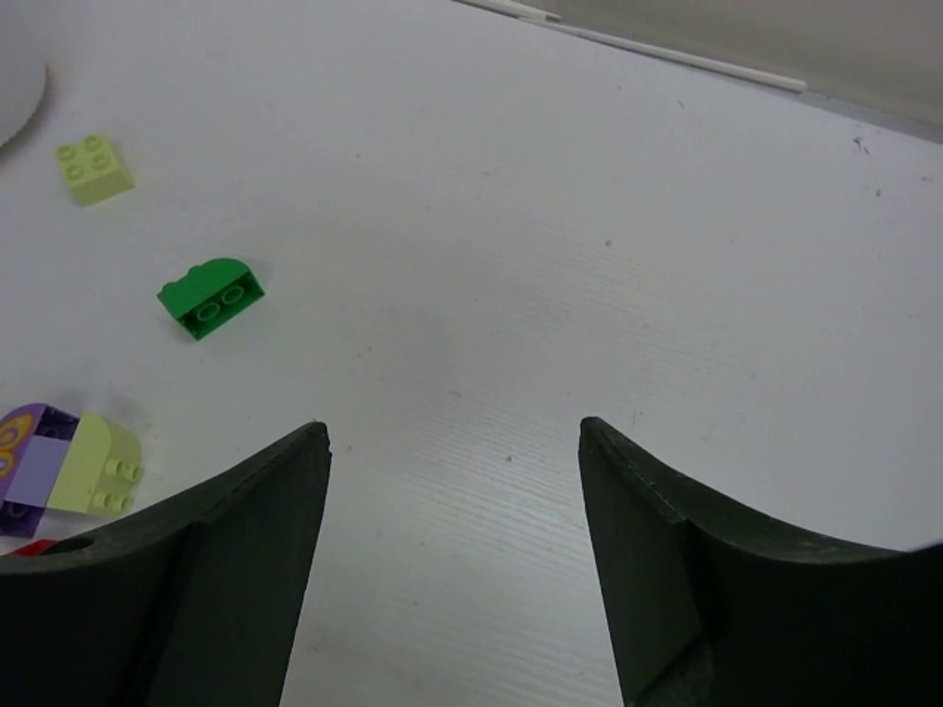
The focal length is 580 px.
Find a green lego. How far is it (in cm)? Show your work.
Position in the image: (217, 287)
Opposite edges: (174, 318), (248, 267)
Span in pixels = sqrt((248 - 174)**2 + (318 - 267)**2) = 90 px
Real span ~ 4.7 cm
Distance = focal length * real span / span in pixels = 580 * 4.7 / 90 = 30.3 cm
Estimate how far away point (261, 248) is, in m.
0.358
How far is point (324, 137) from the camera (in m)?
0.391
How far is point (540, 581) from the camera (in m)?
0.298
